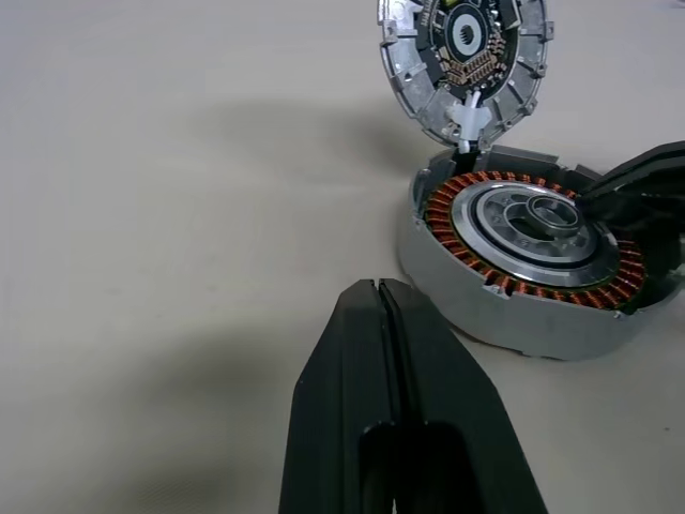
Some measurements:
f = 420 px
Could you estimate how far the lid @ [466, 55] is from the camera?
172 mm, roughly.
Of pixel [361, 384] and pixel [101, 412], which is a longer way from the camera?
Pixel [101, 412] is more distant.
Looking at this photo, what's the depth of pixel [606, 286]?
It's roughly 132 mm from the lens.
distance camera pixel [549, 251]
Roughly 138 mm.
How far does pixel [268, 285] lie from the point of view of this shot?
Approximately 145 mm.
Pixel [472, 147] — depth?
About 174 mm from the camera.
